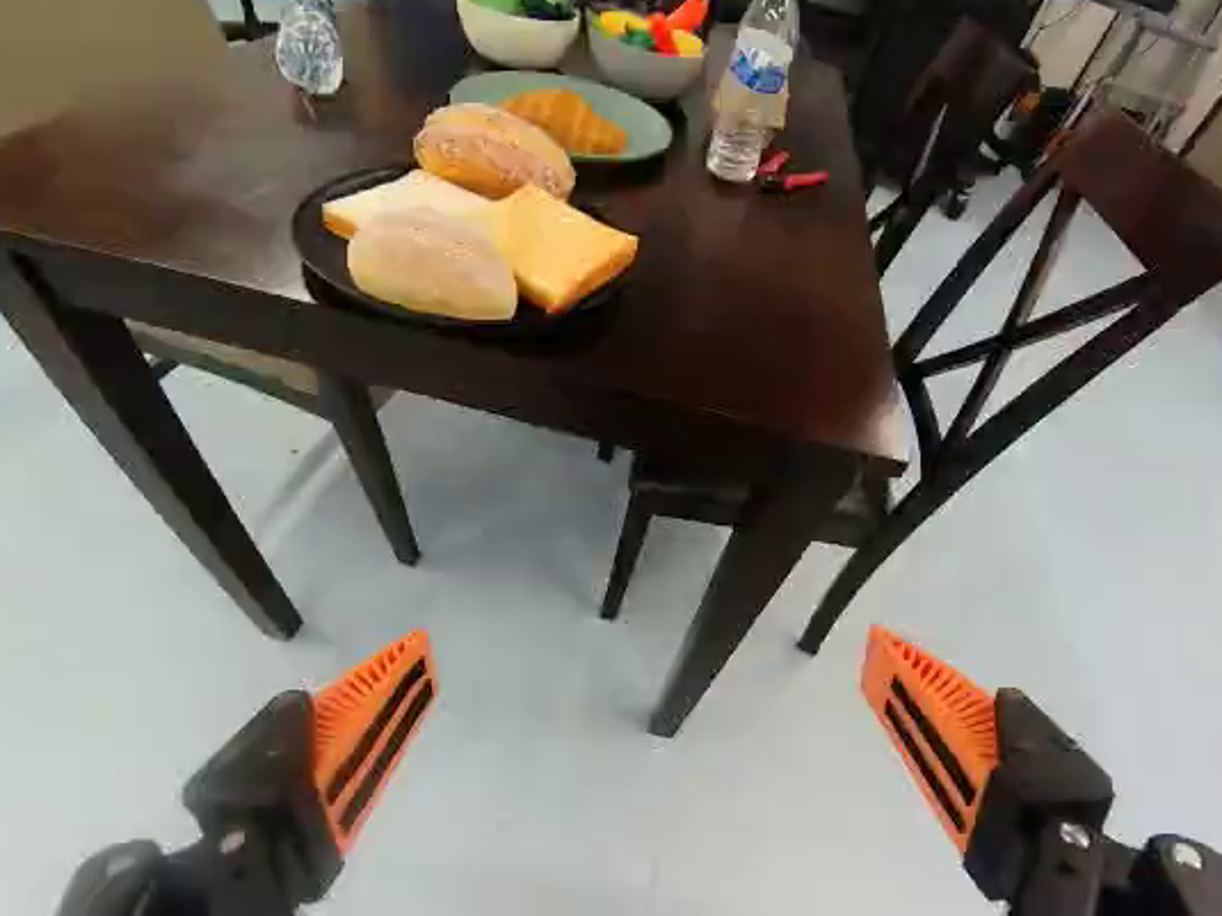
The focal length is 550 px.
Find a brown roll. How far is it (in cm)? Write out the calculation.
Position in the image: (496, 151)
Endpoints: (426, 122), (572, 187)
Size in pixels = sqrt((572 - 426)^2 + (187 - 122)^2) = 160 px
Actual size ≈ 12.8 cm
Depth = focal length * actual size / size in pixels = 550 * 12.8 / 160 = 44.0 cm
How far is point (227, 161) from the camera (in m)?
0.47
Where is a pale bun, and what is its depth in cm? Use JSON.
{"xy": [437, 261], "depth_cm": 34.4}
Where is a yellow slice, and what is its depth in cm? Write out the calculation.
Position in the image: (565, 243)
Endpoints: (496, 224), (605, 282)
Size in pixels = sqrt((605 - 496)^2 + (282 - 224)^2) = 123 px
Actual size ≈ 9.1 cm
Depth = focal length * actual size / size in pixels = 550 * 9.1 / 123 = 40.7 cm
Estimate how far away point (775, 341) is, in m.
0.45
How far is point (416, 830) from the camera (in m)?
0.79
